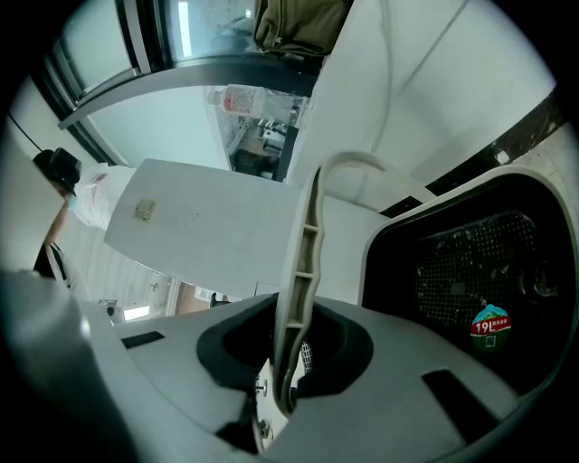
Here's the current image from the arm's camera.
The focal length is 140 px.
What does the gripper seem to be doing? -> It seems to be gripping or reaching for the handle of a bin or basket.
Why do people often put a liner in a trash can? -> A liner keeps the can clean and makes the trash easier to take out.
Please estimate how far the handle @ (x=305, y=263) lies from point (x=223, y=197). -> Approx. 27 cm
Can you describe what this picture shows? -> A wide-angle view from a gripper shows a dark-lined bin or basket with a pale rim and a raised handle, with a glass partition, a plastic bottle and an olive-green bag in the background.
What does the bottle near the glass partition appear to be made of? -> Clear plastic
